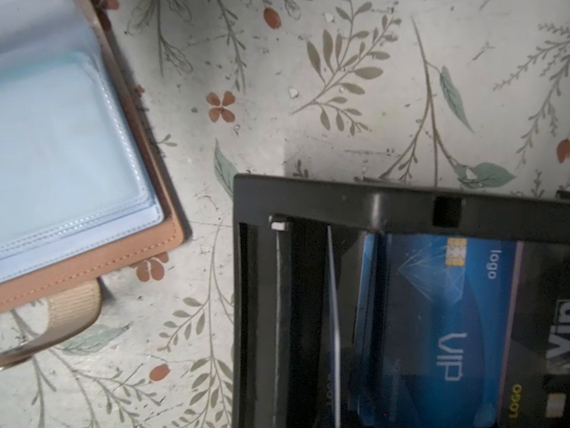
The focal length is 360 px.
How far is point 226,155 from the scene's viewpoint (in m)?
0.157

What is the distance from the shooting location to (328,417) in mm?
86

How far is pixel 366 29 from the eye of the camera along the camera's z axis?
14.8 centimetres

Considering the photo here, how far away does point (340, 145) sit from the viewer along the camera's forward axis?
0.504ft

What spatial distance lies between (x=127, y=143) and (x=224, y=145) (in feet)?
0.117

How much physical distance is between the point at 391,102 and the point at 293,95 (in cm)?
4.1

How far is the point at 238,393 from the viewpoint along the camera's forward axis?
0.123 m

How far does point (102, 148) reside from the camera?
0.491ft

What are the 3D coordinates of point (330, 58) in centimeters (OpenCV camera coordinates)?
(2.0, -6.0, 15.0)

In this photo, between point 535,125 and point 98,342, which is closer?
point 535,125

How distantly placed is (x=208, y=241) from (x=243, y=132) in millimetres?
46

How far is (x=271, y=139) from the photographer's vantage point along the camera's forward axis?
15.5cm

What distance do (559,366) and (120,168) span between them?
20.1cm

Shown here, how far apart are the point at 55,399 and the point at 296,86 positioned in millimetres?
165

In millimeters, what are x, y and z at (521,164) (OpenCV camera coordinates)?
(108, -22, 150)

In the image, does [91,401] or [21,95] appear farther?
[91,401]

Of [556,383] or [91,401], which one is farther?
[91,401]

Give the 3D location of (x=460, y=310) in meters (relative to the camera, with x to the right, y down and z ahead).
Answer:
(0.074, 0.038, 0.140)

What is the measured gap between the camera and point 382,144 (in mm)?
153

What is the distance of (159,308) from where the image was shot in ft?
0.545
